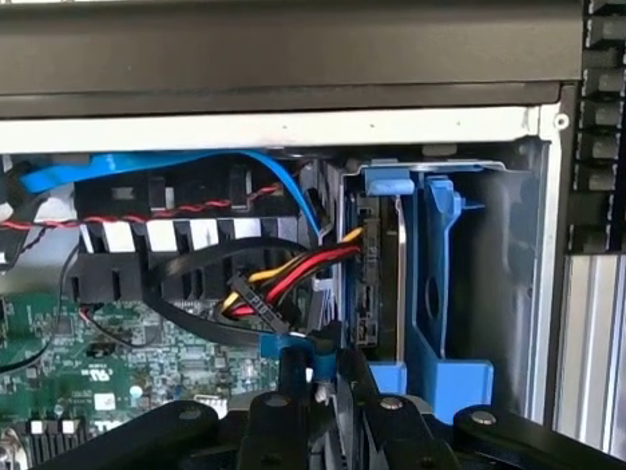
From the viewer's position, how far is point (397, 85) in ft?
0.55

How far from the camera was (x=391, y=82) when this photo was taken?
167 mm

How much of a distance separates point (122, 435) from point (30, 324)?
28.7cm

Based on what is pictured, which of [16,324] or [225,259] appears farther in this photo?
[16,324]

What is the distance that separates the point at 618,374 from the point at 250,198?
0.31m

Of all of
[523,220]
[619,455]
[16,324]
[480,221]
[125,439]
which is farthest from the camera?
[619,455]

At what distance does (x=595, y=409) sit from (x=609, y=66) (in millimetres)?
241

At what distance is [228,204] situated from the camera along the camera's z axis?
0.768 ft

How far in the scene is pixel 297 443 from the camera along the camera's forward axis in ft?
0.30

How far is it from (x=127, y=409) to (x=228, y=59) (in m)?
0.27

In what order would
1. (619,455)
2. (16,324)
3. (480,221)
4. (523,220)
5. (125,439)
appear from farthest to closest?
(619,455) → (16,324) → (480,221) → (523,220) → (125,439)

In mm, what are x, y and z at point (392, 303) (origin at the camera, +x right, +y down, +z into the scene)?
(30, 26, 203)

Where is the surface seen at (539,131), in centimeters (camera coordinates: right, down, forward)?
(7.4, -3.4, 17.5)

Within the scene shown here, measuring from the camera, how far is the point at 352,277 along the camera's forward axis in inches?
8.00

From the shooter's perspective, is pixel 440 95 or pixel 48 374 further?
pixel 48 374

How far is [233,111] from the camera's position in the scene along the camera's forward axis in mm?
170

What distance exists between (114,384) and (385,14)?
29.4cm

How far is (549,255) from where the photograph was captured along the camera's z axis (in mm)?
185

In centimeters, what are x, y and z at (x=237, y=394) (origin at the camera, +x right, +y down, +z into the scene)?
(-5.1, 10.7, 35.4)

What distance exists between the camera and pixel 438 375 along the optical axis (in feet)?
0.68

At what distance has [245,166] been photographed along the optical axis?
23.6 cm

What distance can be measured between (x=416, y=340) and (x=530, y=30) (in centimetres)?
12.9

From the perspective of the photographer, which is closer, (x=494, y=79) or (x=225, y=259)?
(x=494, y=79)
